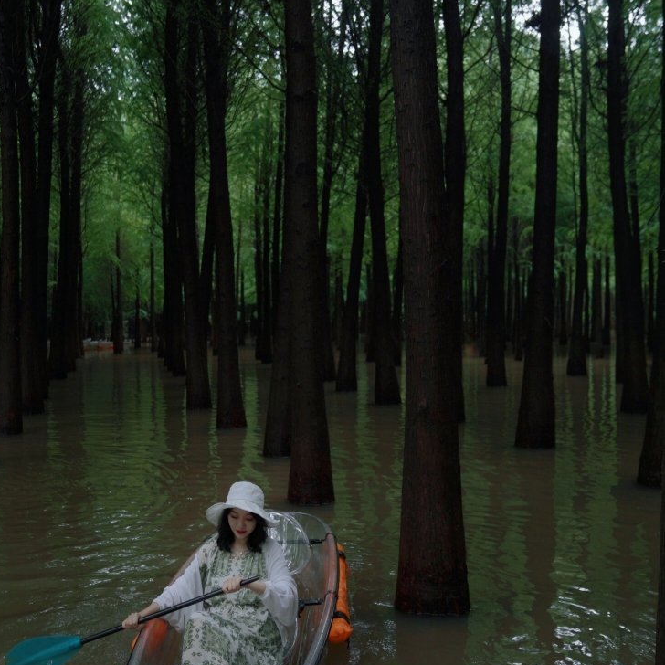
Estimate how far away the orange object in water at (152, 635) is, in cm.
483.2
